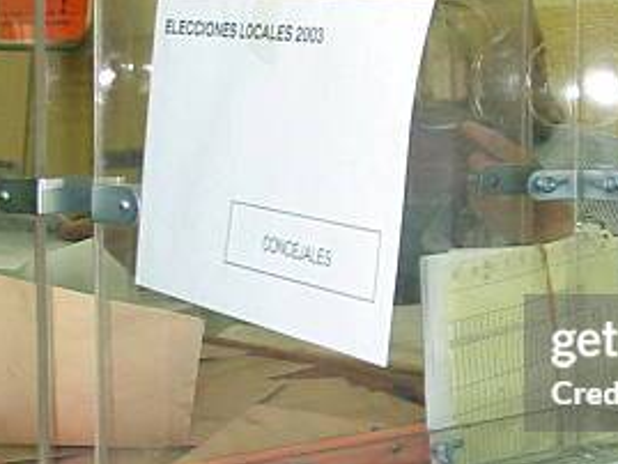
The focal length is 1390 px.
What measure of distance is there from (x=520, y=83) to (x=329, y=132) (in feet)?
0.93

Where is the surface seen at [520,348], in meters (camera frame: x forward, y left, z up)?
(0.76, -0.12, -0.06)

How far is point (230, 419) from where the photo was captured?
72cm

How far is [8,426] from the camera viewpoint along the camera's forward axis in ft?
2.45

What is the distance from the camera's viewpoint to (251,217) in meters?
0.60

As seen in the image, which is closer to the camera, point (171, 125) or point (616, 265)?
point (171, 125)

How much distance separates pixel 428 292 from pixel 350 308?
180mm

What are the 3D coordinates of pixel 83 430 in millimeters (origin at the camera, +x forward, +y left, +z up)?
(716, 113, -100)

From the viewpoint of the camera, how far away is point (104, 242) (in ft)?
2.32

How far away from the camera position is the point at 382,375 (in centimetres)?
73

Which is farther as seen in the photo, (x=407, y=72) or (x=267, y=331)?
(x=267, y=331)

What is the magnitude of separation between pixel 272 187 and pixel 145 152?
4.4 inches

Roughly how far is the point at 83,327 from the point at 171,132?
124 millimetres

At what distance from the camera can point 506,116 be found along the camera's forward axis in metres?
0.81

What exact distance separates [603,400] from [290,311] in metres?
0.27

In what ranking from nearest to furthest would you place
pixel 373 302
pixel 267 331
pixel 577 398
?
pixel 373 302, pixel 267 331, pixel 577 398

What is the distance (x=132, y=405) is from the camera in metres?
0.72

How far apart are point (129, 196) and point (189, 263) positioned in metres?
0.07

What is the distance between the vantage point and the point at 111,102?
0.70m

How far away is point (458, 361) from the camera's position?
2.41 ft

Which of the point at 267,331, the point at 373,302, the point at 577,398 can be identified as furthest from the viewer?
the point at 577,398

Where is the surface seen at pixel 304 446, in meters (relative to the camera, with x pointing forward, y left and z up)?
(0.72, 0.00, -0.11)

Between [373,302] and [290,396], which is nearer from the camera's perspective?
[373,302]
